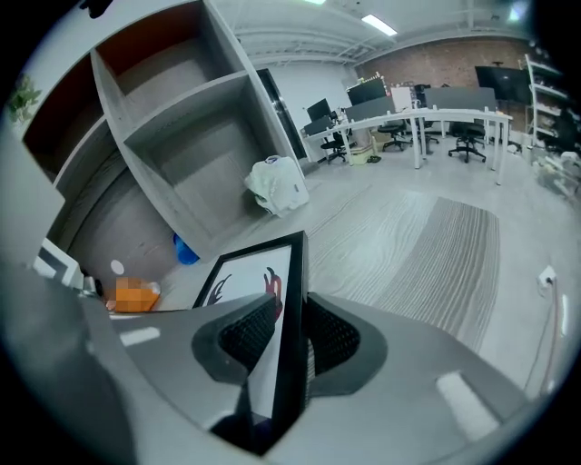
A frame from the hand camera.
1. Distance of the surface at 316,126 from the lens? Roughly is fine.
2.46 m, roughly.
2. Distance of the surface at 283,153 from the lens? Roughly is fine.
0.26 m, roughly.
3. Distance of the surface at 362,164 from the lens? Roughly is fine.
2.25 m, roughly.
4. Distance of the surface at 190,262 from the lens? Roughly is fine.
0.26 m, roughly.
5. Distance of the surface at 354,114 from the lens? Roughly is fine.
1.67 m, roughly.
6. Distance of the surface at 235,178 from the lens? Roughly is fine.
0.34 m, roughly.
